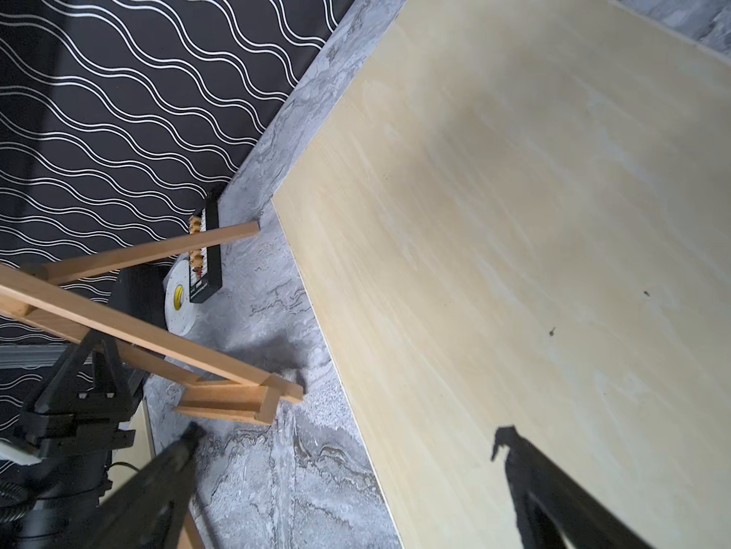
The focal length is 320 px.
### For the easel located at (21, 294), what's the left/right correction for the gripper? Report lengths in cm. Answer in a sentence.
Relative to the jaws, the side-to-side position of the easel located at (21, 294) is 22.5 cm left.

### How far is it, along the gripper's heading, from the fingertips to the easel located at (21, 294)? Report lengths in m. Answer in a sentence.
In the gripper's forward direction, the gap from the tips to the easel located at (21, 294) measures 0.123 m.

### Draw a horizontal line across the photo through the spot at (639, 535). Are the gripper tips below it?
No.

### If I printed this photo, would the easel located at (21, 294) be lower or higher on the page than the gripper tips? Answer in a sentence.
The easel located at (21, 294) is higher in the photo.

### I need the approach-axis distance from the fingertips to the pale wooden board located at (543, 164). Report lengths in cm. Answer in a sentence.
The forward offset of the pale wooden board located at (543, 164) from the gripper's fingertips along the gripper's axis is 15.2 cm.

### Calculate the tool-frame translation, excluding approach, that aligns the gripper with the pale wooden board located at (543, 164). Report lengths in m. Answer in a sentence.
Aligning the claw with the pale wooden board located at (543, 164) in gripper coordinates takes 0.123 m right and 0.058 m up.

